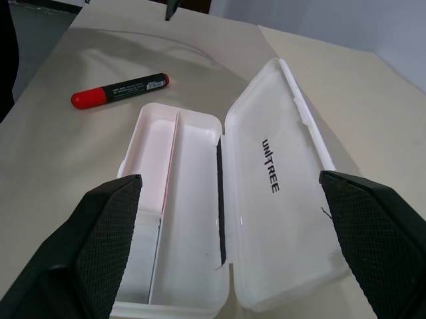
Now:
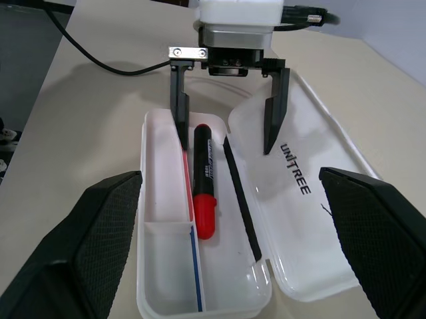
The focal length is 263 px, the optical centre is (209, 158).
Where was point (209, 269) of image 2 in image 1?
[171, 265]
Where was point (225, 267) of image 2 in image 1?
[188, 265]
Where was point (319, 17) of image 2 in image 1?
moved
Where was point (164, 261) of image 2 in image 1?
hidden
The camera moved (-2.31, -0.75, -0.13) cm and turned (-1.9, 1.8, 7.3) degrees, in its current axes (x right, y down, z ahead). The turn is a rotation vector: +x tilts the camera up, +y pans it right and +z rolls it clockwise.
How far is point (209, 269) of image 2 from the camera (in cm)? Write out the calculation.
Same point in image 1: (171, 265)
Lens distortion: small
Without the rotation = (171, 265) rotated by (1.9, -1.8, -7.3) degrees = (176, 260)
Parallax in x = 176 − 209 = -33 px
Pixels from centre = 176 − 209 = -33 px
Depth = (focal length × move right − pixels from centre × move ahead) ÷ parallax = (263 × (-2.31) − (-33) × (-0.13)) ÷ (-33) = (-607.53 − 4.29) ÷ (-33) = -611.82 ÷ (-33) = 18.5 cm
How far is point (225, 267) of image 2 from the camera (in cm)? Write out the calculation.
Same point in image 1: (188, 265)
Lens distortion: small
Without the rotation = (188, 265) rotated by (1.9, -1.8, -7.3) degrees = (193, 257)
Parallax in x = 193 − 225 = -32 px
Pixels from centre = 193 − 209 = -16 px
Depth = (focal length × move right − pixels from centre × move ahead) ÷ parallax = (263 × (-2.31) − (-16) × (-0.13)) ÷ (-32) = (-607.53 − 2.08) ÷ (-32) = -609.61 ÷ (-32) = 19.1 cm
